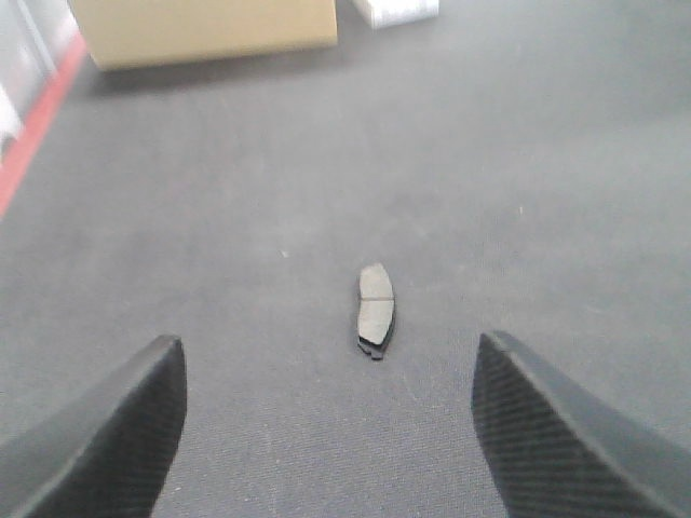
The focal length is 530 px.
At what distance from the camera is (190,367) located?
1.640 ft

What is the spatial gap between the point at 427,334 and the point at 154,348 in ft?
1.385

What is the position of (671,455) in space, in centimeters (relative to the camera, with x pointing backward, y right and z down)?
(-7.3, 4.6, 3.0)

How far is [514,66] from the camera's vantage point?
2.887ft

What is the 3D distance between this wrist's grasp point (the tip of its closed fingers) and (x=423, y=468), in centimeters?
33.8

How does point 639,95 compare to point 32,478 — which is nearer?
point 32,478

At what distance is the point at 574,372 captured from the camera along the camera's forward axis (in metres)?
0.462

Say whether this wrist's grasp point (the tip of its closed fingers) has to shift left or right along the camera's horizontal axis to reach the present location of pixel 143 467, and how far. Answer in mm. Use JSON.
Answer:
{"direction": "left", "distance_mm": 34}

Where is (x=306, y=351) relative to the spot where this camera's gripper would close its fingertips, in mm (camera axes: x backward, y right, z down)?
(-382, -26, 79)

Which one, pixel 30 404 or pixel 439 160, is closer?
pixel 30 404

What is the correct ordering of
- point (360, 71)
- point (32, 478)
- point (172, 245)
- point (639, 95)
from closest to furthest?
point (32, 478)
point (172, 245)
point (639, 95)
point (360, 71)

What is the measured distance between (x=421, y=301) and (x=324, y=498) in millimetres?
208

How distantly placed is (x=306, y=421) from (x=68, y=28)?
1060mm

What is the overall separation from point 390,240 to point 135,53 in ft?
2.164

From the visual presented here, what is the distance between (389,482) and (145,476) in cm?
35.3

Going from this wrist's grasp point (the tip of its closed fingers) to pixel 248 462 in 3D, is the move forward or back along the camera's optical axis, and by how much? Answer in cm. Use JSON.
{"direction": "forward", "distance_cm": 30.9}

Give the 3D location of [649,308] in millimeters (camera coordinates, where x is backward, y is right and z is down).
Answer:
(-504, 295, 68)

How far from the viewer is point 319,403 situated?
0.462 metres

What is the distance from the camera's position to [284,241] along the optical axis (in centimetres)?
61.7

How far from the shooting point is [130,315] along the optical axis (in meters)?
0.553

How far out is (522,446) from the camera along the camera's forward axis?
0.318 ft

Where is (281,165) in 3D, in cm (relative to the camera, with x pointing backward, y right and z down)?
(-73.1, -7.2, -9.7)

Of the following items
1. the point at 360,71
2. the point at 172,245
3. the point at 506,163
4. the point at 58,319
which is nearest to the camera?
the point at 58,319

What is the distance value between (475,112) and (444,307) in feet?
1.225

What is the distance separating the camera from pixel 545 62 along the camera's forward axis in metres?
0.880

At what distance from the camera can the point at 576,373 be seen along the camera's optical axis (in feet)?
1.516
